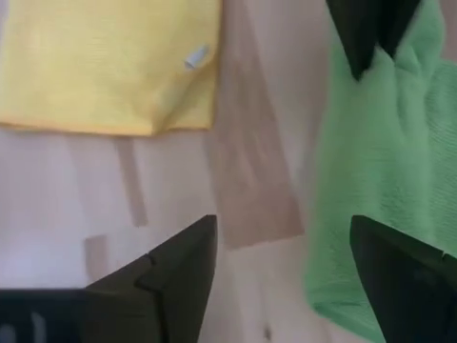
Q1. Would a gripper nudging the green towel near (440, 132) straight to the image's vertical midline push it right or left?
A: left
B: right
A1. A

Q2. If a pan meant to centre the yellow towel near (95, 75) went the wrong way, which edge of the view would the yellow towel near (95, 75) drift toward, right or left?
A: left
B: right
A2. A

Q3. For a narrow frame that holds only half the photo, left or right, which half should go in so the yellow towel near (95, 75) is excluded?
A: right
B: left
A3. A

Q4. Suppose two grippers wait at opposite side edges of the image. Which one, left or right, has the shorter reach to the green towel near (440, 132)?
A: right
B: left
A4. A

